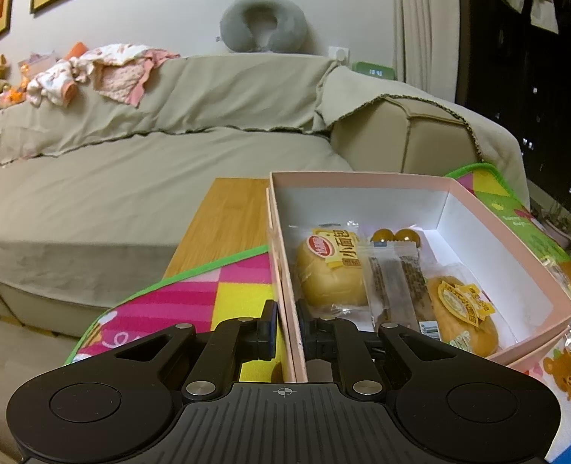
The estimated depth of the point at (250, 255) from the camera is 25.7 centimeters.
The distance from the wooden table at pixel (226, 215) to the mat at pixel (226, 287) is 13.1 centimeters.
Out of the wooden table at pixel (226, 215) and the mat at pixel (226, 287), the one further from the camera is the wooden table.
Relative to the point at (204, 215), the point at (134, 38) is further back by 54.6 centimeters.
The range from the camera to the point at (303, 283) is 18.6 centimeters.
Of the point at (140, 34) and the point at (414, 183), the more remote from the camera is the point at (140, 34).
The segment joining the point at (204, 215) and the point at (285, 5) has a length of 99.6 centimeters.
The range from the camera to the point at (285, 5) is 83.2 centimeters.
